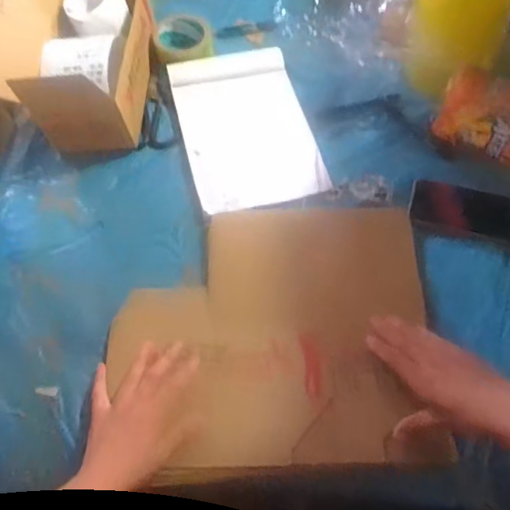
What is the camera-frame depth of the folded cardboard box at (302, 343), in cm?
58.9
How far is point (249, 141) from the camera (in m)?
0.737
